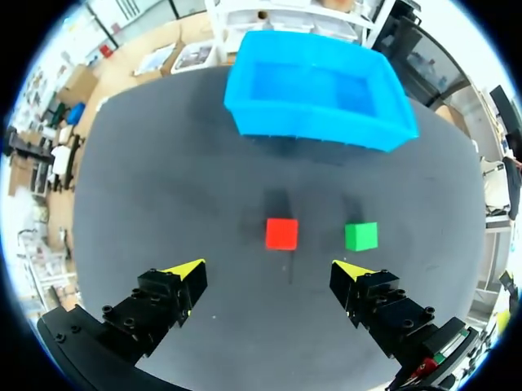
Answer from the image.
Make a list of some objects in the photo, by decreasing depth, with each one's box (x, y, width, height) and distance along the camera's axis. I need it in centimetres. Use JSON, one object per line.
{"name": "blue plastic bin", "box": [224, 31, 194, 121], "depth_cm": 22.2}
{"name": "red cube", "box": [266, 218, 33, 33], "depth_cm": 16.8}
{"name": "green cube", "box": [345, 222, 33, 30], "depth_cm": 16.7}

